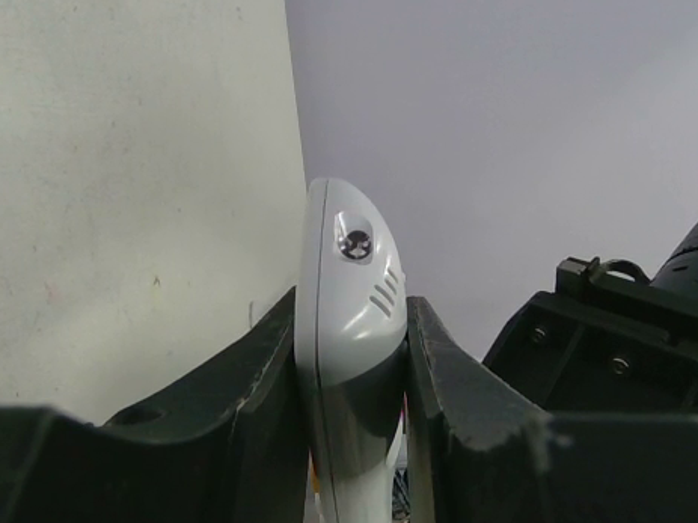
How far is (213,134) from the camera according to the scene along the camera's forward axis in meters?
0.49

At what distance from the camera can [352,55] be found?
2.525ft

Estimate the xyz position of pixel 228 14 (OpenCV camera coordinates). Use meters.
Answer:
(-0.112, -0.230, 0.546)

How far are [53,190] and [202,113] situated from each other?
0.20m

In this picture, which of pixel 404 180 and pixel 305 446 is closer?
pixel 305 446

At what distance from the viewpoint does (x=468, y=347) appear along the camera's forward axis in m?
0.83

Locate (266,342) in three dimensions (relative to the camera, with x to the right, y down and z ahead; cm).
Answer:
(-1.5, 1.4, 10.7)

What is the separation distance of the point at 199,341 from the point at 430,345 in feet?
1.21

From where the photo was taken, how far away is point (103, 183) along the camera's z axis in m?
0.34

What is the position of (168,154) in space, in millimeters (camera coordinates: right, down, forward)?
(-125, -74, 414)

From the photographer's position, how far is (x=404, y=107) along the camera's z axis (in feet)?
2.54

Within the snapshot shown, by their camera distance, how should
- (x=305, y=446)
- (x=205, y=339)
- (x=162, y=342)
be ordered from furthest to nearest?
(x=205, y=339) > (x=162, y=342) > (x=305, y=446)

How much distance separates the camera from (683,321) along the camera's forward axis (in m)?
0.19

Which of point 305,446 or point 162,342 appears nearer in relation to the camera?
point 305,446

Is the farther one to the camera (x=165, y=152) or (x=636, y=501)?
(x=165, y=152)

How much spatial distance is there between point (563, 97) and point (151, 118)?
54.2cm

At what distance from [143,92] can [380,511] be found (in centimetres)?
32.7

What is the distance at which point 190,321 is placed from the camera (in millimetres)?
435

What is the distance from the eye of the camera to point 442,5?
738 mm

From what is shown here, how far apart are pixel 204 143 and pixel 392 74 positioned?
37.1cm

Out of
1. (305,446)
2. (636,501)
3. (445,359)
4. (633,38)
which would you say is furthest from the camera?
(633,38)

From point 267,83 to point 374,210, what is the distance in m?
0.57

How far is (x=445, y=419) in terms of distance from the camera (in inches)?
2.79
